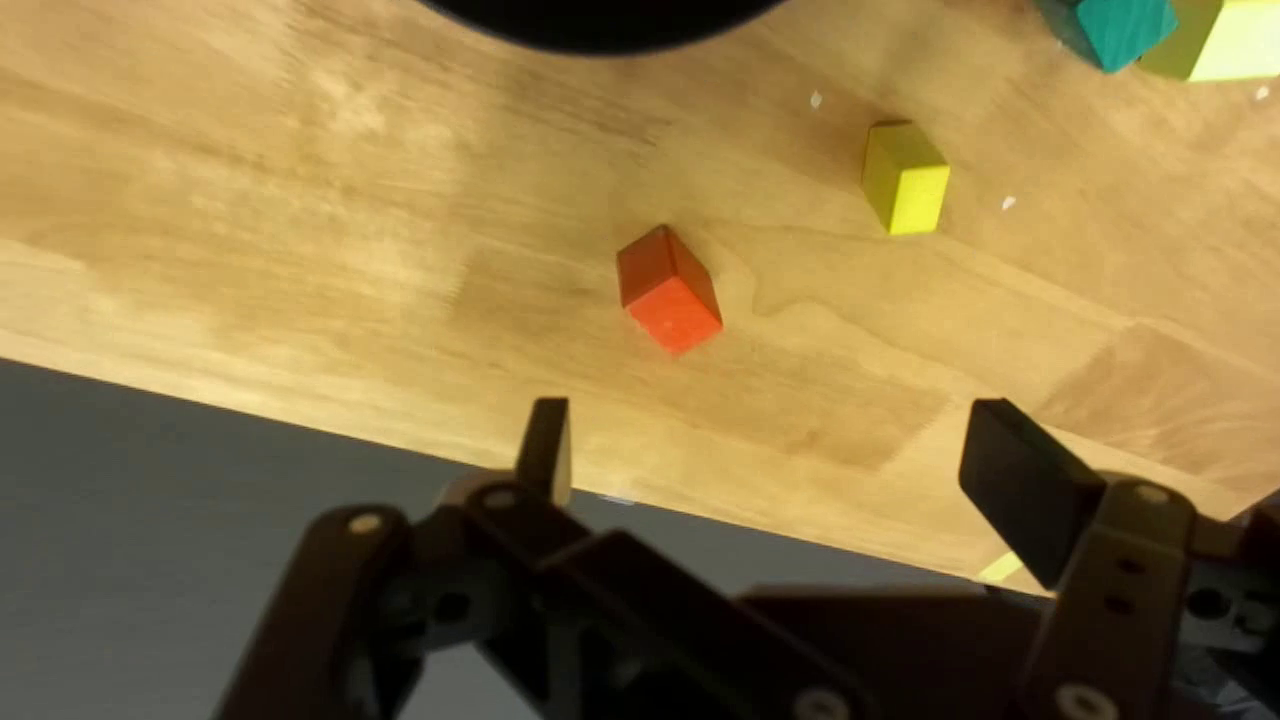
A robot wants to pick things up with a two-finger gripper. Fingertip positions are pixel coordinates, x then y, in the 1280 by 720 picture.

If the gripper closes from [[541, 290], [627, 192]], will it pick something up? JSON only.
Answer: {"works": false, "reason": "misses"}

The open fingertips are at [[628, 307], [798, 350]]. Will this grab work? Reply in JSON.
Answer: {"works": false, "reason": "slips"}

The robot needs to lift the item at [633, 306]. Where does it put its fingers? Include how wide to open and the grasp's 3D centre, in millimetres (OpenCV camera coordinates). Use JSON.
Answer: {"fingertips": [[640, 347], [678, 185]], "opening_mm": 86, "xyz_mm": [6, -40, 318]}

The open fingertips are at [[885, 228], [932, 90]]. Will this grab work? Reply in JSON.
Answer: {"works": true}

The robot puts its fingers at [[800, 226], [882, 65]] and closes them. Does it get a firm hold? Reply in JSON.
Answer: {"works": false, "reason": "slips"}

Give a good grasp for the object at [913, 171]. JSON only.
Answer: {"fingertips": [[813, 196], [976, 125]]}

